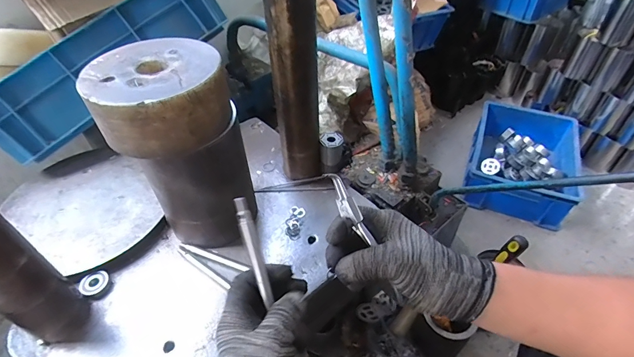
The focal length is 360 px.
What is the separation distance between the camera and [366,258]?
33.0 centimetres

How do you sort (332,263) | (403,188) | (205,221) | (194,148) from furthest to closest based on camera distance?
(403,188)
(205,221)
(194,148)
(332,263)

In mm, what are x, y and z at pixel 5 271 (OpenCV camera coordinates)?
(-305, 91, 352)

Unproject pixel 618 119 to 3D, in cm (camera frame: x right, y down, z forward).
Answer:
(95.0, -18.6, 113.2)

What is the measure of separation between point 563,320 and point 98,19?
2.415 feet

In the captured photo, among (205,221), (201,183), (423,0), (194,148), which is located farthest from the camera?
(423,0)

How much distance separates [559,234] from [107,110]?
3.881 ft

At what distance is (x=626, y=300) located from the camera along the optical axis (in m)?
0.318

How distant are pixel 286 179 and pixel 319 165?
0.062 m

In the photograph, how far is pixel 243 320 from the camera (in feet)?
0.995

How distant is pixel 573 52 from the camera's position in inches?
46.16

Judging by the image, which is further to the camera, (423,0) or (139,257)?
(423,0)

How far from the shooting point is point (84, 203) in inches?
22.34

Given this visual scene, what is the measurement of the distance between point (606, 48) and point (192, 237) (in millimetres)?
1299

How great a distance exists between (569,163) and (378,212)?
1078mm

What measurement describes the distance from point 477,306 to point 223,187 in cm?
32.0

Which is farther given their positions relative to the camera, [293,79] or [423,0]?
[423,0]

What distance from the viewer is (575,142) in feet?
3.722

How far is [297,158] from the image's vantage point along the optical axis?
578mm

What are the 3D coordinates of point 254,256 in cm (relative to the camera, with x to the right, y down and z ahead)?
(-5.6, 7.0, 32.7)

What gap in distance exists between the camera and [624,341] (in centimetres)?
30.1

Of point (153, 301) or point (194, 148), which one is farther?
point (153, 301)

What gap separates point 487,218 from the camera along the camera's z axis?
108.3 cm
